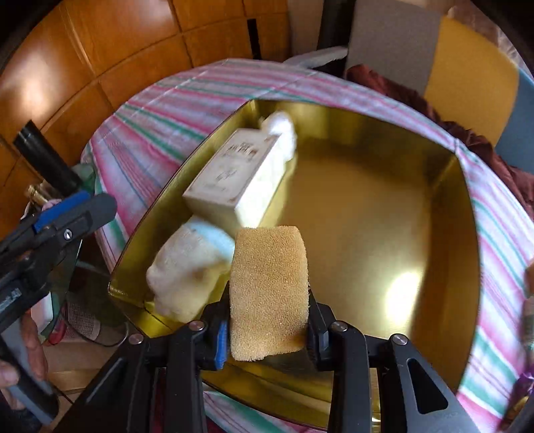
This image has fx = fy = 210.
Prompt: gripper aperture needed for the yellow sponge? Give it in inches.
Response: 1.3 inches

